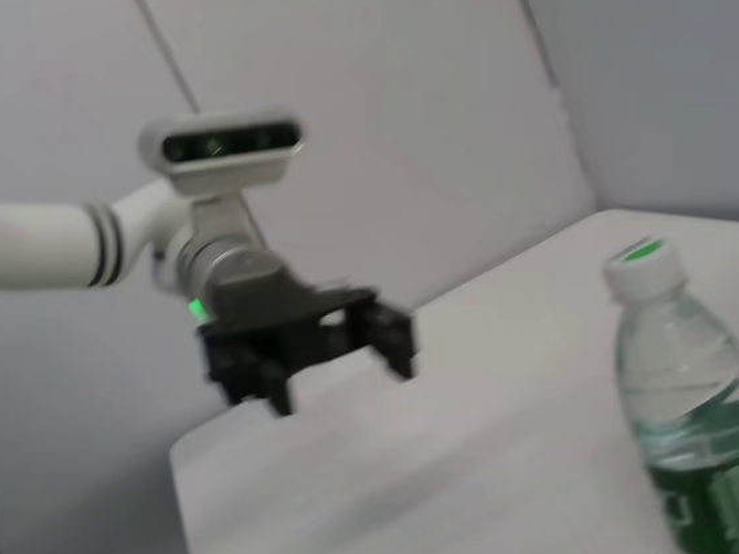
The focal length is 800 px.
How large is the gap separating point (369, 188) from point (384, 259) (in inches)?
3.24

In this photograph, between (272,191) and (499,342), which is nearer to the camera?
(499,342)

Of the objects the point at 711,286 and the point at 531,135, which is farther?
the point at 531,135

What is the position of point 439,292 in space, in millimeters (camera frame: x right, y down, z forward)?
(84, 18, 954)

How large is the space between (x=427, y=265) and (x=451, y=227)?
0.176 ft

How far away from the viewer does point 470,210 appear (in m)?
0.95

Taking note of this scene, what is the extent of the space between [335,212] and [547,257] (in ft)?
0.80

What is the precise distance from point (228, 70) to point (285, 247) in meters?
0.19

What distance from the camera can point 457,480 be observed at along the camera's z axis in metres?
0.56

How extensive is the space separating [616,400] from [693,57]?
365 mm

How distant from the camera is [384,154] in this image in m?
0.90

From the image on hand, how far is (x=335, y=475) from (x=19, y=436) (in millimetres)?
379

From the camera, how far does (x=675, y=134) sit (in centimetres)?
82.2

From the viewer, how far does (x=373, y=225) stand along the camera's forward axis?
91.0 cm

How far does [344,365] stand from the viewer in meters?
0.86

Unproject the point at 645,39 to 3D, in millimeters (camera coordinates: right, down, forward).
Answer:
(270, -233, 794)

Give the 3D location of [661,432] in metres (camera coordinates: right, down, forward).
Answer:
(0.128, 0.068, 0.350)

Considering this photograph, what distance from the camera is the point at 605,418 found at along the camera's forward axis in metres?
0.56

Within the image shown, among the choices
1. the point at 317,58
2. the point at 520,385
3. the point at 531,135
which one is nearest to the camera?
the point at 520,385

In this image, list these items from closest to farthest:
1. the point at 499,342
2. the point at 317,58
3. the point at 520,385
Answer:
the point at 520,385 → the point at 499,342 → the point at 317,58

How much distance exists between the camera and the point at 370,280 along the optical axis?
36.23 inches

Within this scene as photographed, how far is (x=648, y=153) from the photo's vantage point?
875 mm

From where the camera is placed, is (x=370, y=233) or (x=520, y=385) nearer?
(x=520, y=385)
